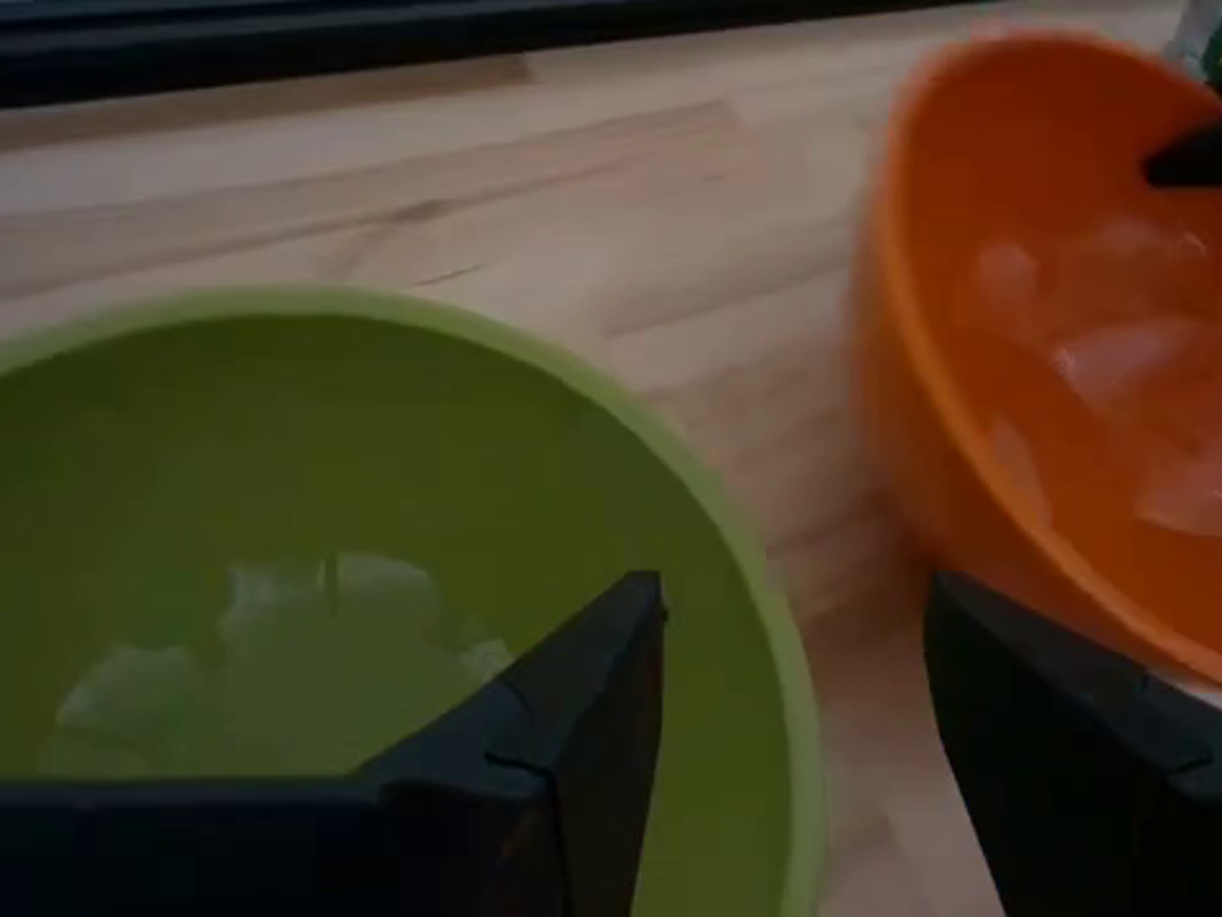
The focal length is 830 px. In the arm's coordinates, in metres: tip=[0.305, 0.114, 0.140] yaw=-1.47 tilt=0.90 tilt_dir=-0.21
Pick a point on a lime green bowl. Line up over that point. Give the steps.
Lime green bowl: at (281, 495)
Where the gripper would land: (586, 766)
Offset right in the image ≈ -0.084 m
Offset up in the image ≈ 0.052 m
Image right, in the arm's axes = (cos(yaw), sin(yaw)) = (cos(-1.47), sin(-1.47)) = (0.101, -0.995)
Image up, in the arm's axes = (-sin(yaw), cos(yaw)) = (0.995, 0.101)
Move = offset right × image right + offset up × image up = -0.084 × (0.101, -0.995) + 0.052 × (0.995, 0.101) = (0.043, 0.089) m
New position = tip + move = (0.305, 0.114) + (0.043, 0.089) = (0.348, 0.203) m
Length of the move = √(0.043² + 0.089²) = 0.099 m
Lined up before the move (within 0.02 m)? 0.099 ≥ 0.02, so no
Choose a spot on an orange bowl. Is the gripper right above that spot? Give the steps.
Orange bowl: at (1169, 436)
Where the gripper would land: (586, 766)
Offset right in the image ≈ 0.188 m
Offset up in the image ≈ 0.113 m
Image right, in the arm's axes = (cos(yaw), sin(yaw)) = (cos(-1.47), sin(-1.47)) = (0.101, -0.995)
Image up, in the arm's axes = (-sin(yaw), cos(yaw)) = (0.995, 0.101)
Move = offset right × image right + offset up × image up = 0.188 × (0.101, -0.995) + 0.113 × (0.995, 0.101) = (0.131, -0.176) m
New position = tip + move = (0.305, 0.114) + (0.131, -0.176) = (0.436, -0.062) m
Length of the move = √(0.131² + (-0.176)²) = 0.219 m
Lined up (within 0.02 m)? 0.219 ≥ 0.02, so no
